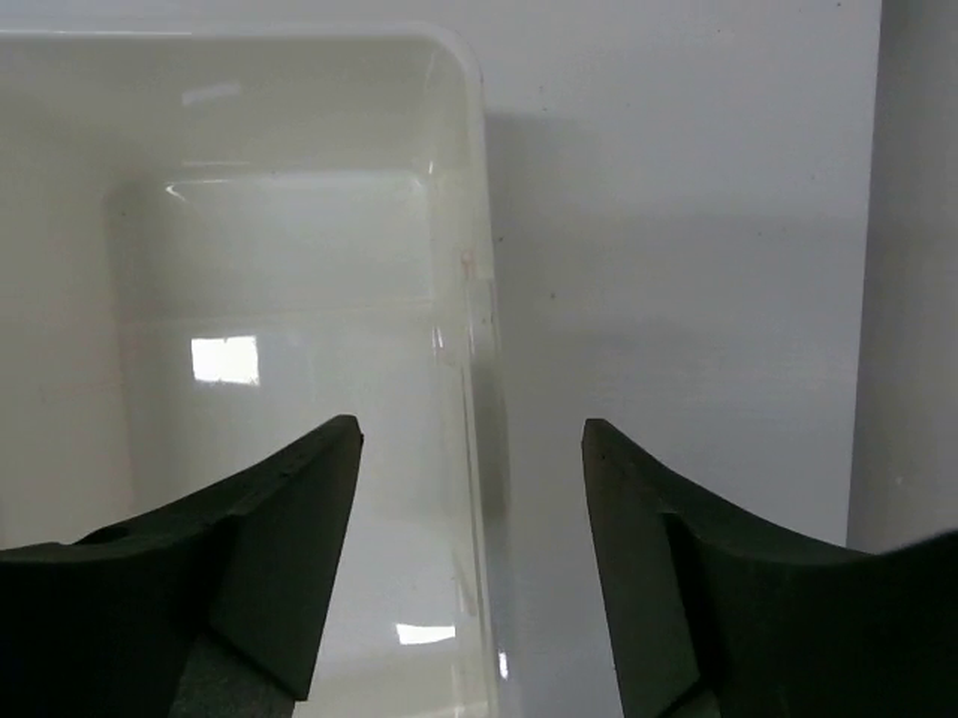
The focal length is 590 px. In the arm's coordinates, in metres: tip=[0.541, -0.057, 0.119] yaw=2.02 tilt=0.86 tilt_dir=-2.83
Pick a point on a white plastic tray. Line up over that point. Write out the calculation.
White plastic tray: at (247, 253)
Going straight down, the gripper lands at: (441, 395)
Error right in the image ≈ -0.076 m
Error up in the image ≈ 0.056 m
Image right, in the arm's axes = (cos(yaw), sin(yaw)) = (cos(2.02), sin(2.02)) = (-0.434, 0.901)
Image up, in the arm's axes = (-sin(yaw), cos(yaw)) = (-0.901, -0.434)
Move = error right * image right + error up * image up = -0.076 * (-0.434, 0.901) + 0.056 * (-0.901, -0.434) = (-0.017, -0.093) m
Target = tip + move = (0.541, -0.057) + (-0.017, -0.093) = (0.524, -0.150) m
Length of the move = sqrt((-0.017)^2 + (-0.093)^2) = 0.095 m
Lined up to begin with (within 0.02 m)? 0.095 >= 0.02, so no
